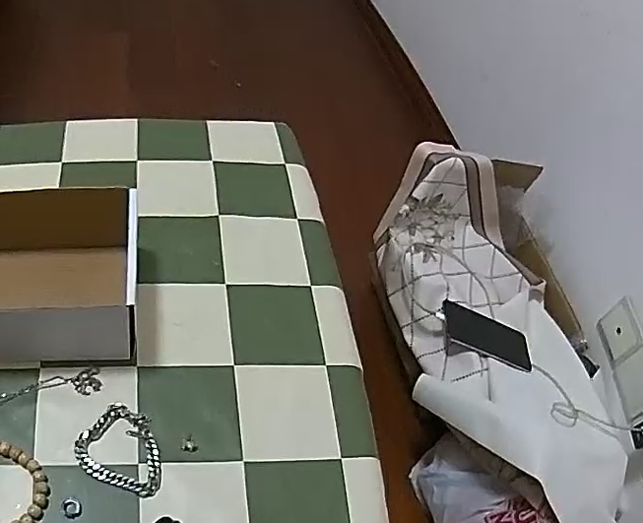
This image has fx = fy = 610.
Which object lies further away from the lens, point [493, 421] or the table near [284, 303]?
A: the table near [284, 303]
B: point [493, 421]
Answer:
B: point [493, 421]
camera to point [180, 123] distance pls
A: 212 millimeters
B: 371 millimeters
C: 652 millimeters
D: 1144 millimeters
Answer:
C: 652 millimeters
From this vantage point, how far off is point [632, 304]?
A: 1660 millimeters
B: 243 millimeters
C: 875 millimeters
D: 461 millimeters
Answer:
C: 875 millimeters
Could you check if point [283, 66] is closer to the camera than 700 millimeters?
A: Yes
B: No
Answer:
B: No
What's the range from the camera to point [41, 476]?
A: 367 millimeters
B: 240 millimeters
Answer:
A: 367 millimeters
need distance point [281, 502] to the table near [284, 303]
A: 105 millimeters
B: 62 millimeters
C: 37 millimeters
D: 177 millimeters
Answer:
D: 177 millimeters
